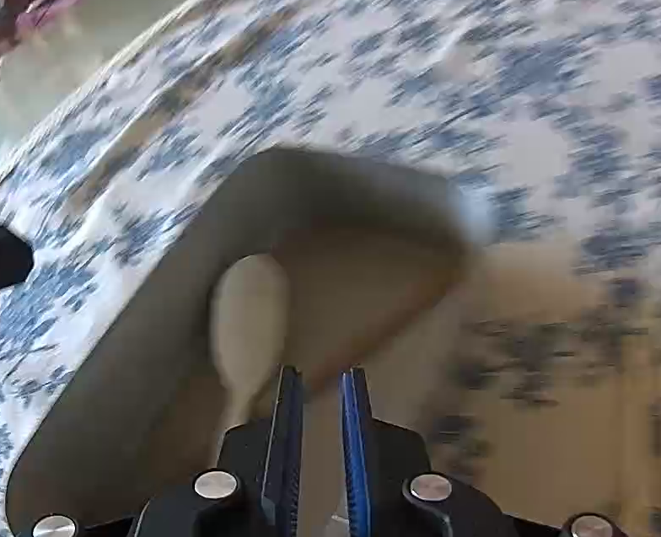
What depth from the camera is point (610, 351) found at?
201 mm

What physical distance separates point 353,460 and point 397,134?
262mm

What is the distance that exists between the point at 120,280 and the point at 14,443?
11.5 centimetres

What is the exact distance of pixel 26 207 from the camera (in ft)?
1.201

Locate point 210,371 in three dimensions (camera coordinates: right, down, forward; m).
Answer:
(-0.057, 0.049, 0.238)

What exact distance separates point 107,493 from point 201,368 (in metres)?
0.075

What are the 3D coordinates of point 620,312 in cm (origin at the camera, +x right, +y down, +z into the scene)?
(13.3, 2.1, 21.1)

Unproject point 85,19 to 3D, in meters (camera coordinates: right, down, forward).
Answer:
(-0.379, -0.384, 0.674)

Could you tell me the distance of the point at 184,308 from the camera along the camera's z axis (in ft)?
0.756

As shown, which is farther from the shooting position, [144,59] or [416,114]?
[144,59]

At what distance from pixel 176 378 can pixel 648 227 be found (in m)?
0.250

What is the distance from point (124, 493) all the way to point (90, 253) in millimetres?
166

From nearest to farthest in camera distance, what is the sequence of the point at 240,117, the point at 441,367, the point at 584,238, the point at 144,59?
1. the point at 441,367
2. the point at 584,238
3. the point at 240,117
4. the point at 144,59

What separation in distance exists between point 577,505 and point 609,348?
0.233 feet

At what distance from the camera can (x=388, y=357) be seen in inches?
8.83

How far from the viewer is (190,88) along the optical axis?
41.7cm

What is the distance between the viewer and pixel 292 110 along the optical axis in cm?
36.2

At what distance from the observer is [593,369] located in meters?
0.199

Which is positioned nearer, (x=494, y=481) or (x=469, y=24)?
(x=494, y=481)

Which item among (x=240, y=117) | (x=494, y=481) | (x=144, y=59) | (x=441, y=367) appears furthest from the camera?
(x=144, y=59)

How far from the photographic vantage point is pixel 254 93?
1.275ft

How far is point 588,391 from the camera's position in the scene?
0.193 m

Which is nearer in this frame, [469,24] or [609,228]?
[609,228]
